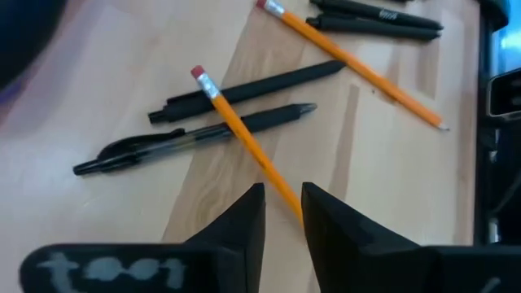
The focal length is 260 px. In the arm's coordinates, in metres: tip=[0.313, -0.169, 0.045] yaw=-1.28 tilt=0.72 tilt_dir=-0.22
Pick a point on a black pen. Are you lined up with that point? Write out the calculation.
Black pen: at (134, 150)
Where the gripper would land if it went straight down: (245, 202)
Gap right in the image ≈ -0.062 m
Gap up in the image ≈ 0.025 m
Image right, in the arm's axes = (cos(yaw), sin(yaw)) = (cos(-1.28), sin(-1.28)) = (0.287, -0.958)
Image up, in the arm's axes = (-sin(yaw), cos(yaw)) = (0.958, 0.287)
Move = gap right · image right + gap up · image up = -0.062 · (0.287, -0.958) + 0.025 · (0.958, 0.287) = (0.006, 0.067) m
Goal = tip + move = (0.313, -0.169) + (0.006, 0.067) = (0.319, -0.102) m
Length of the move = √(0.006² + 0.067²) = 0.067 m
Lined up (within 0.02 m)? 0.067 ≥ 0.02, so no
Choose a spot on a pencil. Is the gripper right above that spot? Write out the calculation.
Pencil: at (359, 66)
Where the gripper would land if it went straight down: (245, 202)
Gap right in the image ≈ 0.086 m
Gap up in the image ≈ 0.105 m
Image right, in the arm's axes = (cos(yaw), sin(yaw)) = (cos(-1.28), sin(-1.28)) = (0.287, -0.958)
Image up, in the arm's axes = (-sin(yaw), cos(yaw)) = (0.958, 0.287)
Move = gap right · image right + gap up · image up = 0.086 · (0.287, -0.958) + 0.105 · (0.958, 0.287) = (0.125, -0.052) m
Goal = tip + move = (0.313, -0.169) + (0.125, -0.052) = (0.438, -0.221) m
Length of the move = √(0.125² + (-0.052)²) = 0.135 m
Lined up (within 0.02 m)? 0.135 ≥ 0.02, so no
